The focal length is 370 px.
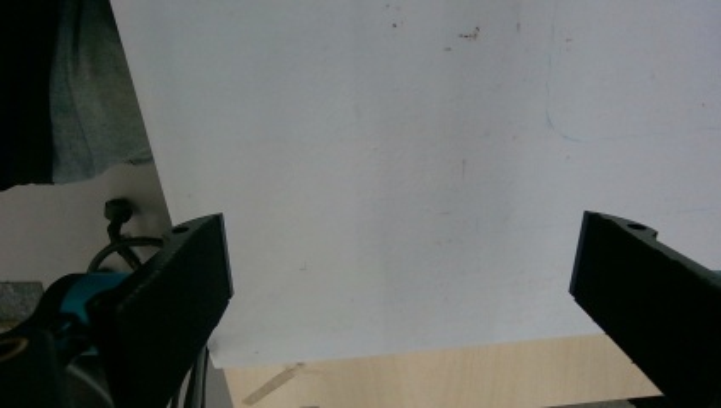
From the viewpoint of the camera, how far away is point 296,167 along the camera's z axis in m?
0.286

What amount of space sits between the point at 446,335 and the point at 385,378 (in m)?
0.096

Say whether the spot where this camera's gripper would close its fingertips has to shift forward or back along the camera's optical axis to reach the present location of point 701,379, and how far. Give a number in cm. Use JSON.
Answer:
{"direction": "back", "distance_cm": 4.8}

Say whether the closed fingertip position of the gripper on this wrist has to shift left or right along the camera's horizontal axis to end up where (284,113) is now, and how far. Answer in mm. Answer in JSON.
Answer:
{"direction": "left", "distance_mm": 64}

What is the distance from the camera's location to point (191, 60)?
255mm

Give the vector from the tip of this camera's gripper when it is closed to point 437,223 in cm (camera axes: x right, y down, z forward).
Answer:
(5.6, 1.0, 19.7)

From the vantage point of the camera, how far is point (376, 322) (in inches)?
13.52

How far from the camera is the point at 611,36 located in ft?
0.866

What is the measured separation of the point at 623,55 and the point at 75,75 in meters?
0.464

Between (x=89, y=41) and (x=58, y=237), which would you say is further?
(x=58, y=237)

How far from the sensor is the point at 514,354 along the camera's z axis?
39.9 cm

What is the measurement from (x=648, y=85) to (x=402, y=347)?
0.301 meters

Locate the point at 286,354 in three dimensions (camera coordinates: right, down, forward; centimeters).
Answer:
(-7.0, 14.4, 35.3)

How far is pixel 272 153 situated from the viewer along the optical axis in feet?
0.922

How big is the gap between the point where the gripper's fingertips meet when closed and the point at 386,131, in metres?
0.178

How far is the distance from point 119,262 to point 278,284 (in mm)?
881

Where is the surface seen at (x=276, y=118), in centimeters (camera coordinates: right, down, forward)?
(-6.1, -6.3, 27.2)

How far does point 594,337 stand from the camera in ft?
1.298

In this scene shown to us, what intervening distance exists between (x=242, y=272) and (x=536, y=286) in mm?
265

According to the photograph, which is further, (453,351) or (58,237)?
(58,237)

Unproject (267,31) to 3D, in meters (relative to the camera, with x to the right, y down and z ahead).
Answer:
(-0.063, -0.118, 0.252)

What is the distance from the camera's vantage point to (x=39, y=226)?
1.025 m

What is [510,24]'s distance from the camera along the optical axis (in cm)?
25.8

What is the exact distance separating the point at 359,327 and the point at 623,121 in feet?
0.917

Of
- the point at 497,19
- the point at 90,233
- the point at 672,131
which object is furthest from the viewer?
the point at 90,233

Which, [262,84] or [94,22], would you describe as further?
[94,22]

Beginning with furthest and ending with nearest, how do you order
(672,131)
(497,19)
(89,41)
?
(89,41) → (672,131) → (497,19)
